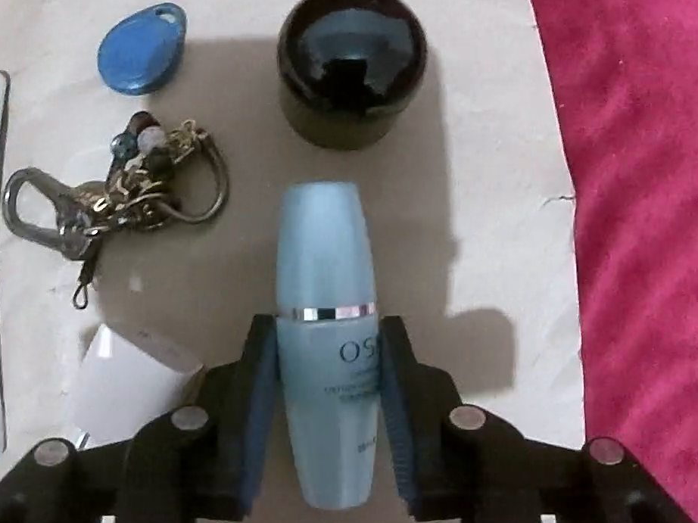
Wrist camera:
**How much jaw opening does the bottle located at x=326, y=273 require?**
24mm

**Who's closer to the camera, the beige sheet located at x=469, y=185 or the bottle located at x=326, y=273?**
the bottle

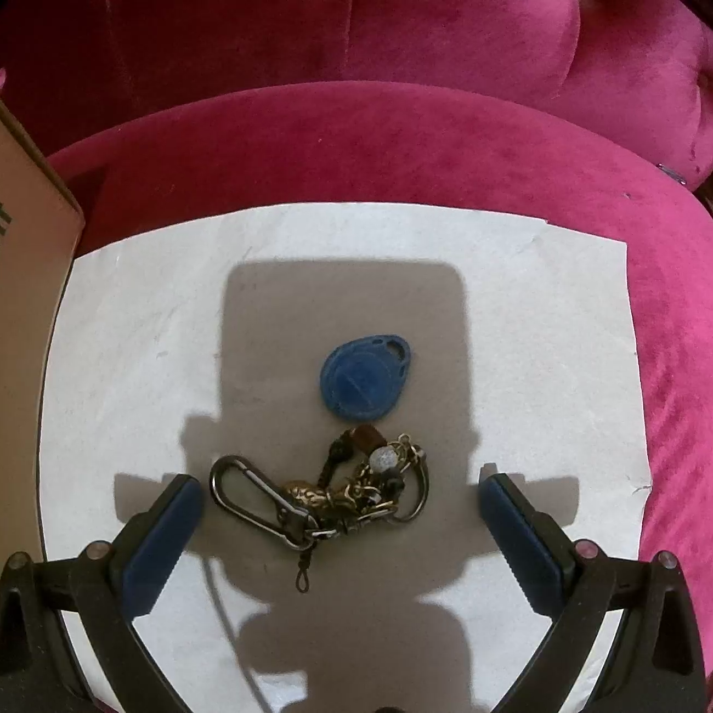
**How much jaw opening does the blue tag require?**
28mm

